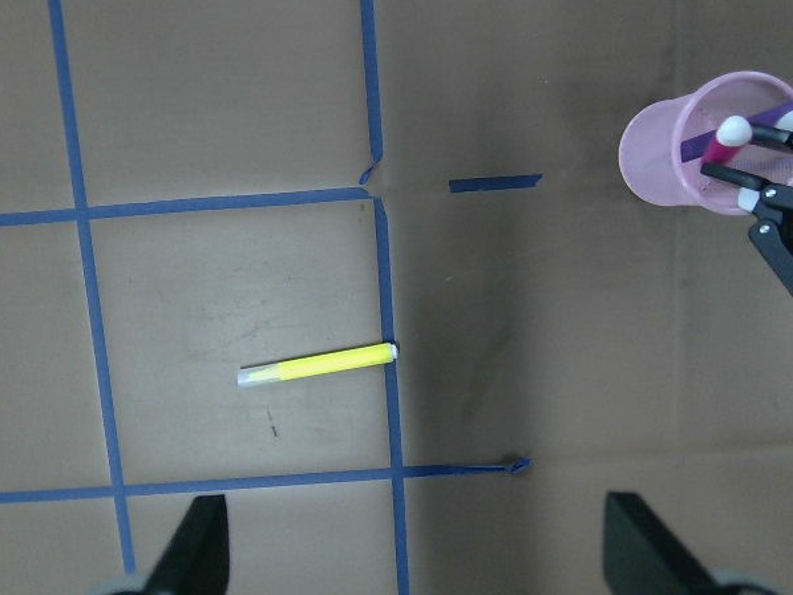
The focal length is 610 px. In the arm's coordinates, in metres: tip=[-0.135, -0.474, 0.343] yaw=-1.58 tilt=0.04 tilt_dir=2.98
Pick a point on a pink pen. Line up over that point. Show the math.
Pink pen: pixel (732, 136)
Where the gripper would land: (389, 289)
Error right in the picture ~ 0.190 m
Error up in the picture ~ 0.109 m
Picture right, in the arm's axes = (cos(yaw), sin(yaw)) = (cos(-1.58), sin(-1.58)) = (-0.009, -1.000)
Picture up, in the arm's axes = (-sin(yaw), cos(yaw)) = (1.000, -0.009)
Move = error right * picture right + error up * picture up = 0.190 * (-0.009, -1.000) + 0.109 * (1.000, -0.009) = (0.107, -0.191) m
Target = tip + move = (-0.135, -0.474) + (0.107, -0.191) = (-0.028, -0.665) m
Length of the move = sqrt(0.107**2 + (-0.191)**2) = 0.219 m
Lined up already (within 0.02 m)? 0.219 >= 0.02, so no
